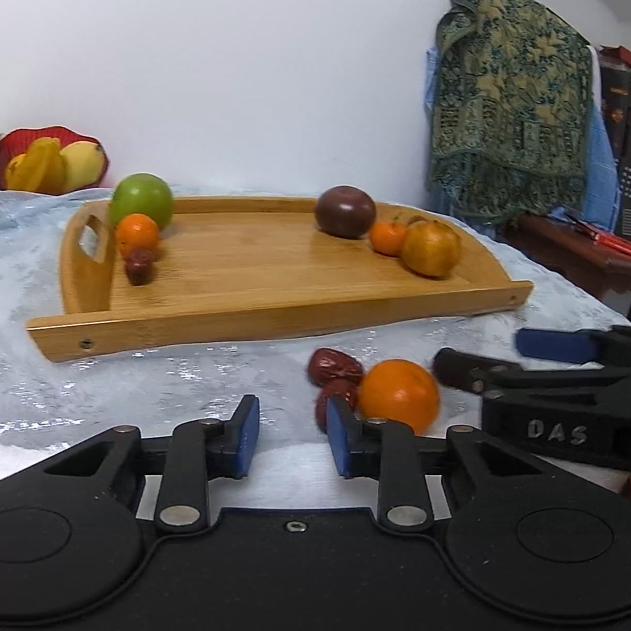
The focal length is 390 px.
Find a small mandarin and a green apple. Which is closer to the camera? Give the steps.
Small mandarin: pixel (387, 238), depth ≈ 34.7 cm
Green apple: pixel (142, 199), depth ≈ 29.7 cm
Compare the depths: 29.7 < 34.7
Closer: green apple
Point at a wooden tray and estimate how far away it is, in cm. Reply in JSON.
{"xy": [277, 315], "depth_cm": 21.3}
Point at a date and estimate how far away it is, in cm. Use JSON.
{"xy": [139, 266], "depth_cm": 24.2}
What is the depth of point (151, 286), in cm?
25.0
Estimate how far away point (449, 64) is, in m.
0.71
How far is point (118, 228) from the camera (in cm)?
26.8
